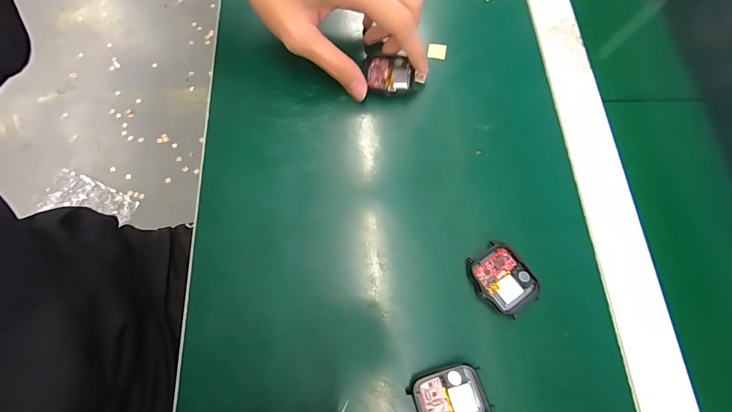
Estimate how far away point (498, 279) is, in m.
0.226
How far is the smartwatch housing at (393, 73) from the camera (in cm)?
28.1
